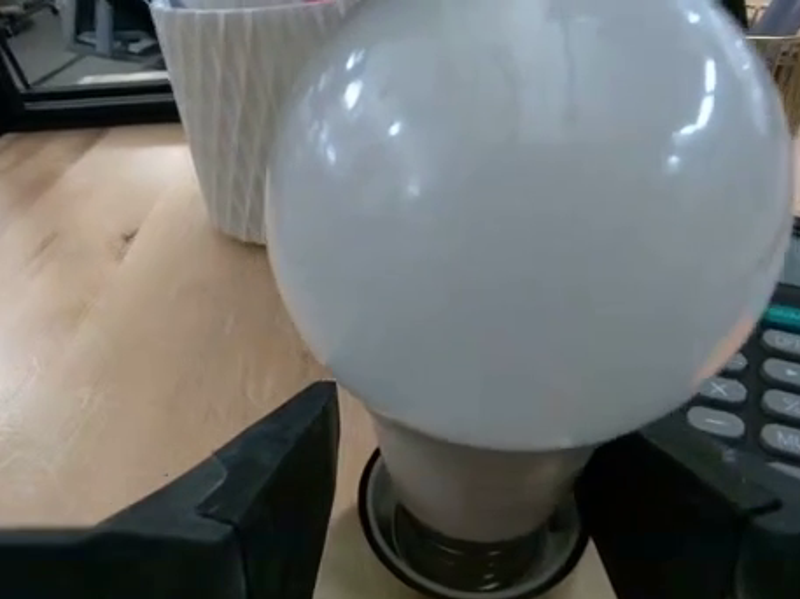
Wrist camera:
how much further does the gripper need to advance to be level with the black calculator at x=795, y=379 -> 0.067 m
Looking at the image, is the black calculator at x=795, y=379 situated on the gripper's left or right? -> Right
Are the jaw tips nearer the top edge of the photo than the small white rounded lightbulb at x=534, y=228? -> No
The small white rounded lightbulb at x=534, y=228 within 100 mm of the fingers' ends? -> Yes
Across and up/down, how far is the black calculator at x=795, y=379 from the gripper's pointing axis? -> 0.118 m to the right / 0.027 m down
